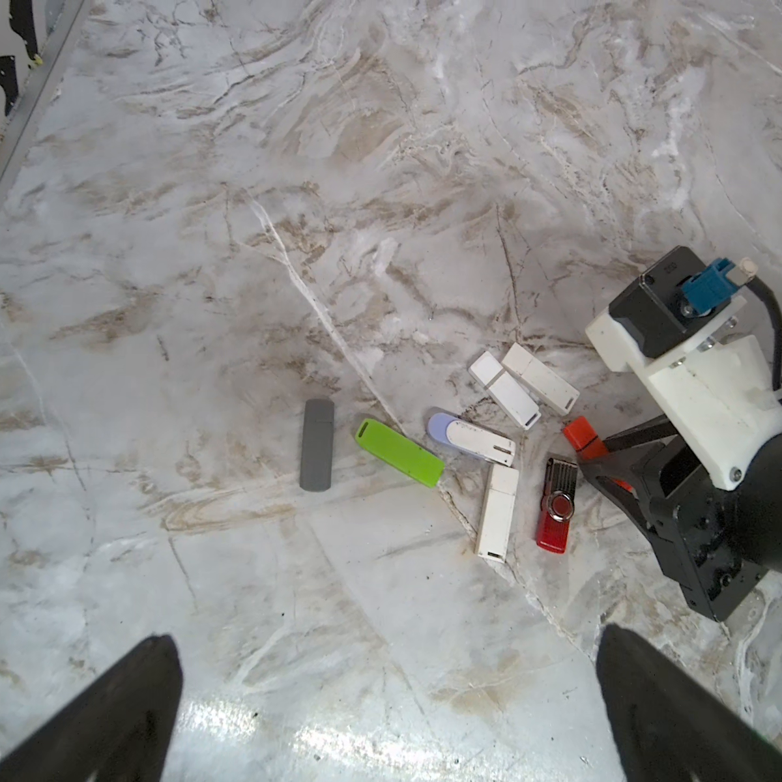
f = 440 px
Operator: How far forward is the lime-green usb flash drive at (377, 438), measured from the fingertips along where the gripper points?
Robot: about 17 cm
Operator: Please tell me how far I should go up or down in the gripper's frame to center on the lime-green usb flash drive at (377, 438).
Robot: 5 cm down
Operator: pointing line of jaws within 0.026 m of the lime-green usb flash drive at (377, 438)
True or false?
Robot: false
